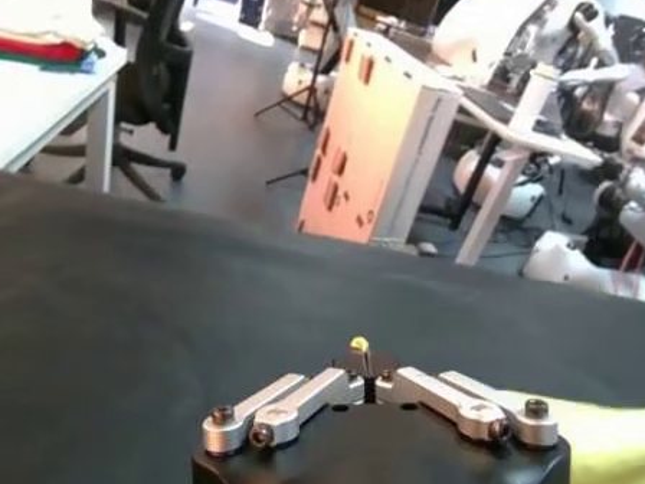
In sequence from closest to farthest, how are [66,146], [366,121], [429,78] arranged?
1. [429,78]
2. [366,121]
3. [66,146]

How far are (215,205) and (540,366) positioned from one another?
1824 mm

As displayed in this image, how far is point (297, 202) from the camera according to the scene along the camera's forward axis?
2390 millimetres

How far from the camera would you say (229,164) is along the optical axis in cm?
250.3

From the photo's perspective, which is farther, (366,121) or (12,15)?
(366,121)

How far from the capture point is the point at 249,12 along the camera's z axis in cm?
605.8

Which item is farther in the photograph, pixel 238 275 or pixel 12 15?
pixel 12 15

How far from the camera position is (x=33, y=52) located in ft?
2.43

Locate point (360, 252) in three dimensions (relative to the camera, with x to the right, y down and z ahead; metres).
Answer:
(0.045, 0.013, 0.556)

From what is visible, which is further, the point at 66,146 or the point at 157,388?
the point at 66,146

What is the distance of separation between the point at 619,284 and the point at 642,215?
12.04 inches

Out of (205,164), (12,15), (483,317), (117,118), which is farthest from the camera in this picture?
(205,164)

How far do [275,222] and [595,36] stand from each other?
1.94 metres

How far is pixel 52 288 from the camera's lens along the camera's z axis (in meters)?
0.38

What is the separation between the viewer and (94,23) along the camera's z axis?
808 millimetres

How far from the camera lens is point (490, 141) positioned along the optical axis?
2356 mm

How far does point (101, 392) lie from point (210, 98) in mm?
3191

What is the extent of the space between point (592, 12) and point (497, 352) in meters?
2.66

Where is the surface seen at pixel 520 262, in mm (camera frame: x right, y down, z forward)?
(1058, 112, 2468)

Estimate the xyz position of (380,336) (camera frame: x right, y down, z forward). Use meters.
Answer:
(0.055, 0.089, 0.441)

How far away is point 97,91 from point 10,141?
12.52 inches

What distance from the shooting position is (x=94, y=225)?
46.0 centimetres

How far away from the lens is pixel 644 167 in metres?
1.73
